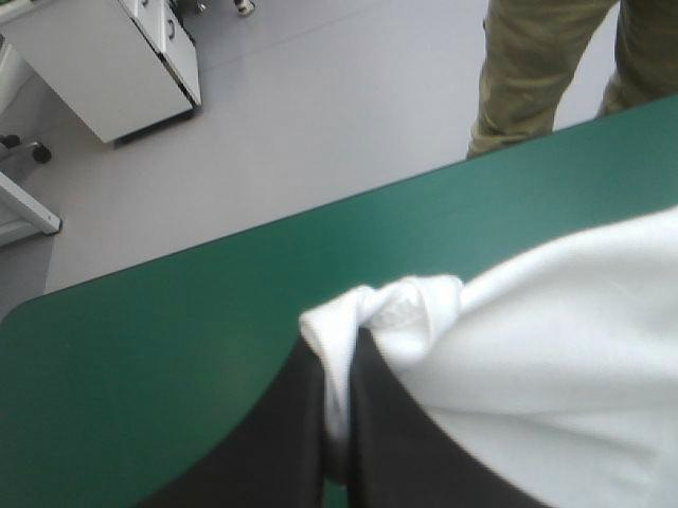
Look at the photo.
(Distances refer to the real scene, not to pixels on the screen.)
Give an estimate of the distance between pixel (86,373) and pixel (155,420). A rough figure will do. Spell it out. Ten centimetres
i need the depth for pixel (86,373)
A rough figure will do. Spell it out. Forty-six centimetres
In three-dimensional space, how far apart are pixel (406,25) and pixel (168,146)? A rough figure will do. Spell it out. One hundred six centimetres
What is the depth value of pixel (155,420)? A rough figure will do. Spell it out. Forty-one centimetres
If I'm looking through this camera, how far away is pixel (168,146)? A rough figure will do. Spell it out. Two hundred ten centimetres
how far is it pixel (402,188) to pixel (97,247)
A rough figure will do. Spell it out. One hundred sixty-six centimetres
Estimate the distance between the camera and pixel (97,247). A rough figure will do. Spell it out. One hundred eighty-six centimetres
